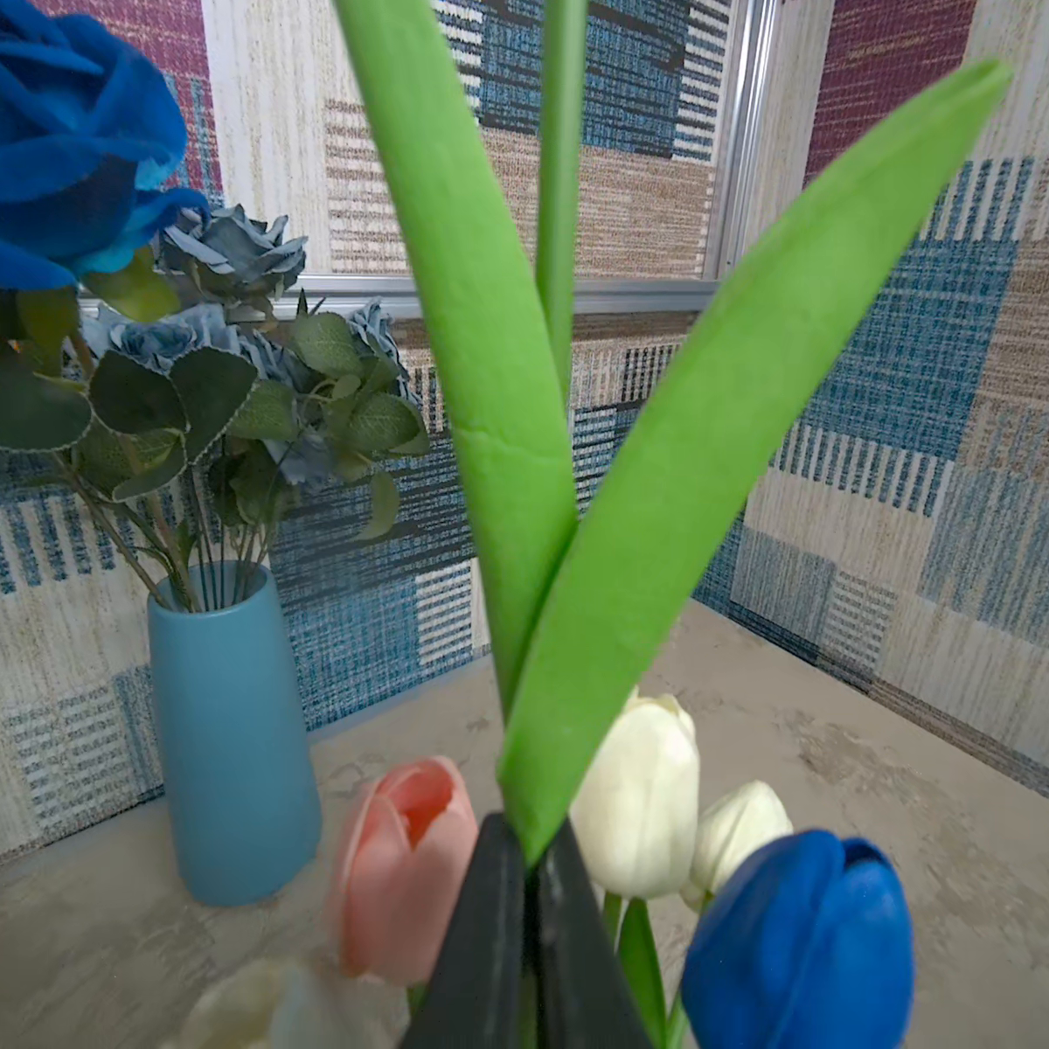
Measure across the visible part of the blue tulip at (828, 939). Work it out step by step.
Real span ~ 3.5 cm
Opposite edges: (693, 939), (911, 939)
Span in pixels = 911 - 693 = 218 px
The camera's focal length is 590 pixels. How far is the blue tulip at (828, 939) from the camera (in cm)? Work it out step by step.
Depth = focal length * real span / span in pixels = 590 * 3.5 / 218 = 9.5 cm
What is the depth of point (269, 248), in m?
0.324
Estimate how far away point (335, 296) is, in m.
0.438
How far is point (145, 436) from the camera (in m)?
0.221
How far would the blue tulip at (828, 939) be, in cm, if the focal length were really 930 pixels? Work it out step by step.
Depth = focal length * real span / span in pixels = 930 * 3.5 / 218 = 14.9 cm
